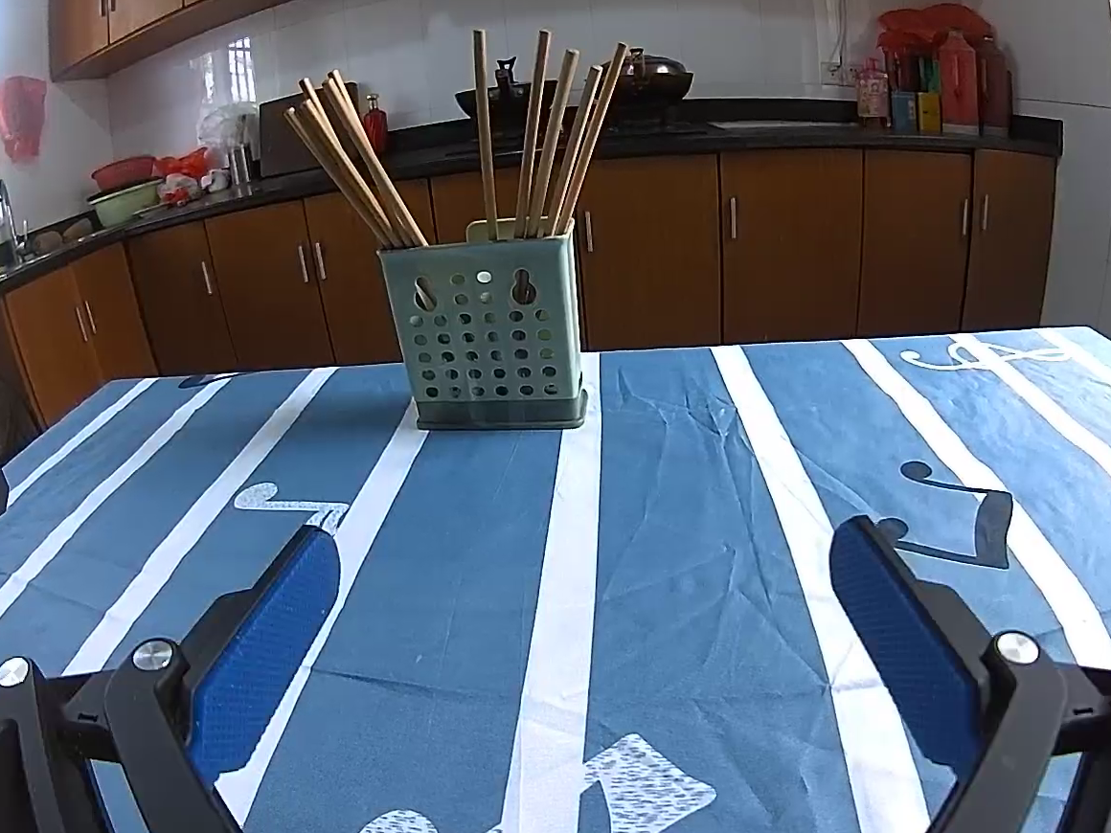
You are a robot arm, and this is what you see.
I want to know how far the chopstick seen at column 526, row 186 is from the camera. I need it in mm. Around 354 millimetres.
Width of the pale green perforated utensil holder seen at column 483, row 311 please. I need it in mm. Around 131 millimetres.
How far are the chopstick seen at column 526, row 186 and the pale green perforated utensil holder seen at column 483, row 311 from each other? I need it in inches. Around 3.6 inches.
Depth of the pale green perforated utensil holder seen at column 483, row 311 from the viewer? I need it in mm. Around 398 millimetres.
